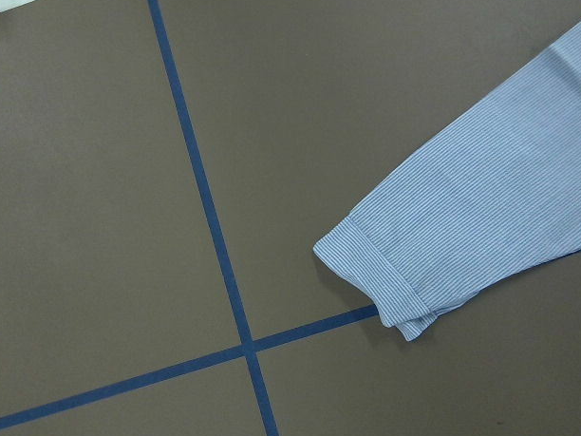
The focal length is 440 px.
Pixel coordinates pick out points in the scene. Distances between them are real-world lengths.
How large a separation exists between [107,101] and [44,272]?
0.569 ft

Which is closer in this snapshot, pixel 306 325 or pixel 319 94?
pixel 306 325

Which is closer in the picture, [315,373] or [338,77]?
[315,373]

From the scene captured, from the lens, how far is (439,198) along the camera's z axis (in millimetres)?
391

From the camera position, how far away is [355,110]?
411 mm

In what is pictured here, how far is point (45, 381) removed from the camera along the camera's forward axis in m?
0.393

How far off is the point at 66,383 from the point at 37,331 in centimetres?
5.4

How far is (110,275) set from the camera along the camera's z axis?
40.4 centimetres

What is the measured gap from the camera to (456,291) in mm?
371

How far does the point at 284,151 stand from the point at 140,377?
9.42 inches

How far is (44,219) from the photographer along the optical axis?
1.371 feet

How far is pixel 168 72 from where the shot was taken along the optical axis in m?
0.432

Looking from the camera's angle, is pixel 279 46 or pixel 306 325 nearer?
pixel 306 325

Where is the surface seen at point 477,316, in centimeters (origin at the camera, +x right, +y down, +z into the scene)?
(15.9, 8.4, 37.4)

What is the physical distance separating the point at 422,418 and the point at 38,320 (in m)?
0.351

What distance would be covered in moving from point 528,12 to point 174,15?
0.340 m

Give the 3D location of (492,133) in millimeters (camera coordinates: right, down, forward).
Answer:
(181, -76, 397)

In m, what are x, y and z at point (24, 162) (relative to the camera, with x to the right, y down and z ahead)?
(-0.259, -0.053, 0.429)

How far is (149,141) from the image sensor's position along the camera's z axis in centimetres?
42.2

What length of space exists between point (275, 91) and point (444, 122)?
15.9cm

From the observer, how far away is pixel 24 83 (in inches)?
17.43
